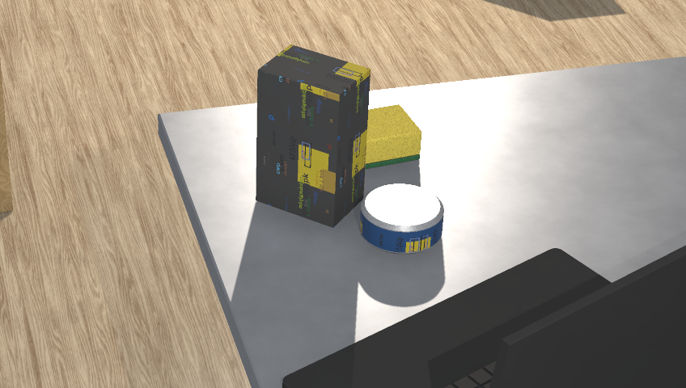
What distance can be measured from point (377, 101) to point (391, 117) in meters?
0.10

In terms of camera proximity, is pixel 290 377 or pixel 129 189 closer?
pixel 290 377

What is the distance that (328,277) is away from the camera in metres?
1.63

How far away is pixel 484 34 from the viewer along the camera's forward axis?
3.79 meters

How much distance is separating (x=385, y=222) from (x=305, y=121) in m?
0.13

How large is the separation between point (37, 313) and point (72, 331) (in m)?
0.08

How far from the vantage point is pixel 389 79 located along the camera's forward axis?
359.1cm

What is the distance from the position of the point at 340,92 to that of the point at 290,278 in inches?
7.46

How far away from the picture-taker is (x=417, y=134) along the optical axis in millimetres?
1802

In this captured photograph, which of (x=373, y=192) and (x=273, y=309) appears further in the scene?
(x=373, y=192)

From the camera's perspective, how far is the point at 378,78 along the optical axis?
3.60 m

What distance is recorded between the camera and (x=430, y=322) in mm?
1561

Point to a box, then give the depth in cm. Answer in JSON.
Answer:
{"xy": [311, 134], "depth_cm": 165.9}

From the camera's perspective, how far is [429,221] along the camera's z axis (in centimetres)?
166.1

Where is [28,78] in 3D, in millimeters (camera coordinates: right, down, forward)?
(-671, -248, 3534)

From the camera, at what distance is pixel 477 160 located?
1826 millimetres

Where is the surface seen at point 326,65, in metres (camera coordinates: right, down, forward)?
(-0.017, -0.129, 1.666)

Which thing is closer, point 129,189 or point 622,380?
point 622,380
